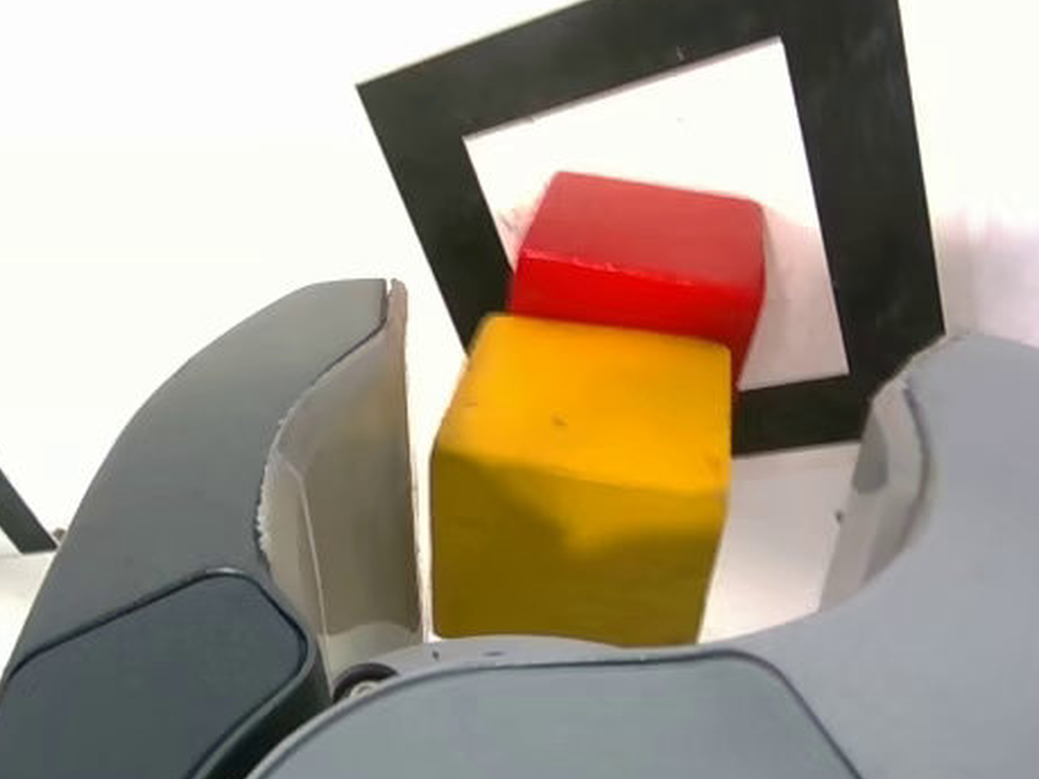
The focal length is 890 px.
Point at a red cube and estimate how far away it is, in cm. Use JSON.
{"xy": [643, 259], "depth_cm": 14.7}
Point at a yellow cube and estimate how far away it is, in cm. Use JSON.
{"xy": [580, 488], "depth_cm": 11.7}
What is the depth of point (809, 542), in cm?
20.8
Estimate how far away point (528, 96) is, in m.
0.17
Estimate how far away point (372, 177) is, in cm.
19.2
